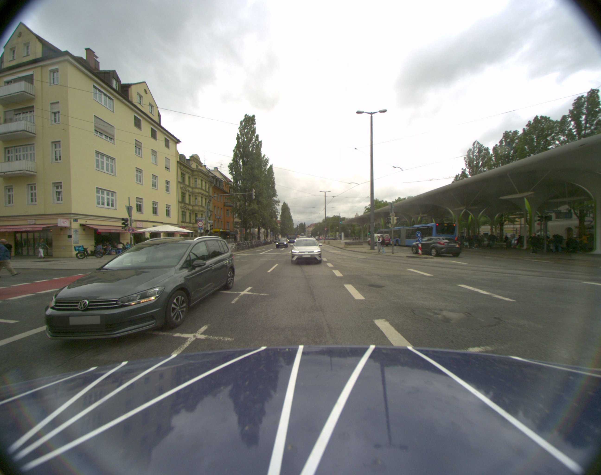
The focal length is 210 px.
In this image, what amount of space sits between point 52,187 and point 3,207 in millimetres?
6396

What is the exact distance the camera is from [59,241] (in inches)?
745

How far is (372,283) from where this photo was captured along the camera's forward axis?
7.76 metres

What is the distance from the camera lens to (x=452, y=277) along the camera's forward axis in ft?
28.9

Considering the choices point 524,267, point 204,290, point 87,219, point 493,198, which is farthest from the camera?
point 493,198

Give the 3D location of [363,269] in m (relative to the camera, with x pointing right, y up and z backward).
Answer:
(3.20, -1.53, -10.94)

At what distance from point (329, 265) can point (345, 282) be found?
15.1 feet

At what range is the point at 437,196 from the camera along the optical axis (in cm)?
2455

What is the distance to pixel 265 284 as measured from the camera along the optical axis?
7.66 m

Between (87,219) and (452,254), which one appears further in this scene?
(87,219)

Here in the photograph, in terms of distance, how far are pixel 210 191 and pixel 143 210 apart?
21.1 m

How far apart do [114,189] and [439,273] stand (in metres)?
30.6

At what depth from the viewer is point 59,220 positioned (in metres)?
18.9

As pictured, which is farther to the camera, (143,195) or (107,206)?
(143,195)

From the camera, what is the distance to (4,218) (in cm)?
1996

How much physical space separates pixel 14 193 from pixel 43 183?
4075mm

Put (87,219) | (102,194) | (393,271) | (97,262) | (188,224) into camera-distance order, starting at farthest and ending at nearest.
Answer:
(188,224)
(102,194)
(87,219)
(97,262)
(393,271)

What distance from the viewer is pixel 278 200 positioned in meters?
76.8

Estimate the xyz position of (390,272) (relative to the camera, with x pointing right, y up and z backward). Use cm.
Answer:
(418, -156, -996)

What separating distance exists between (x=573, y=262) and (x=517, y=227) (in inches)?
2864

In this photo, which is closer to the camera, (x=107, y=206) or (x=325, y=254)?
(x=325, y=254)

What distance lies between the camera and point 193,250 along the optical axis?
4.85m

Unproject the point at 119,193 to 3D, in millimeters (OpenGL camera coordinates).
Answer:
(-20326, 5178, -23493)
